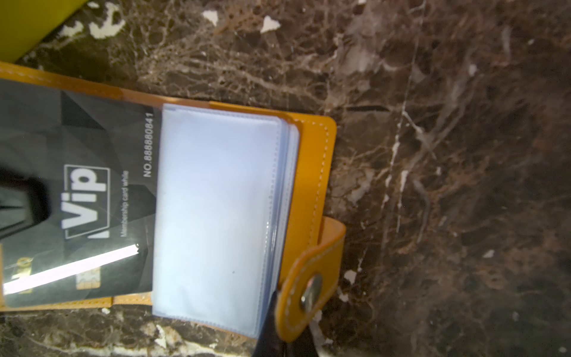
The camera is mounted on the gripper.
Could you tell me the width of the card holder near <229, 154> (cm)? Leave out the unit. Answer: 6.0
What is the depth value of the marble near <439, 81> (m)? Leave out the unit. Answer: 0.079
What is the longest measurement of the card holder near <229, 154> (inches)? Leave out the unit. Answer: 3.7
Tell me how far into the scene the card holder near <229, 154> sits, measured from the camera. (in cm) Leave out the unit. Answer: 8.5
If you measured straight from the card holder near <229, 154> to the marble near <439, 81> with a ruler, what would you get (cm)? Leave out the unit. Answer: 8.9
